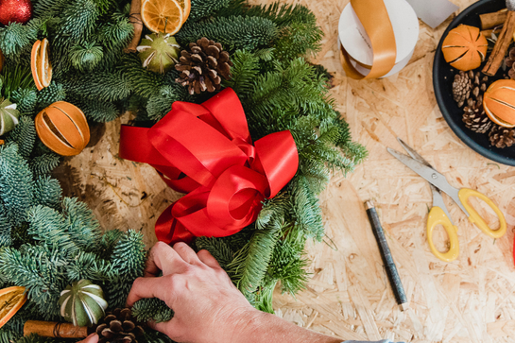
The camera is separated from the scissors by 90.2 centimetres.
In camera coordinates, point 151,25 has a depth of 81.6 centimetres.
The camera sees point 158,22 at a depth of 81.6 centimetres.
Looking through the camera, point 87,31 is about 80.6 centimetres away.
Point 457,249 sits 89.1 centimetres from the camera.
